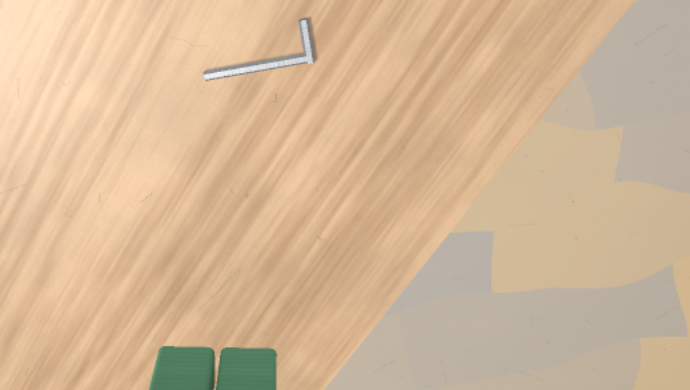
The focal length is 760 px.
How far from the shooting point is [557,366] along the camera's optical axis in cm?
44.0

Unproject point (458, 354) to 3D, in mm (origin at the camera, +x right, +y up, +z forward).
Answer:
(64, -90, 434)

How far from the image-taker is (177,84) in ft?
1.208

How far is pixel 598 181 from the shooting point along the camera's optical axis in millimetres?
399

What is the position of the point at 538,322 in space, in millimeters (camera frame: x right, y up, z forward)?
(106, -71, 429)

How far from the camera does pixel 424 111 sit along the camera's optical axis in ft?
1.247

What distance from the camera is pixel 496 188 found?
39.8 cm

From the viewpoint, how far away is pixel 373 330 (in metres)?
0.426

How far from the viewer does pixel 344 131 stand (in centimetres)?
38.2

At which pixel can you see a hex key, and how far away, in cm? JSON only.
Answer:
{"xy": [271, 63], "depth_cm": 36.3}

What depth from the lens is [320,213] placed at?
0.398m
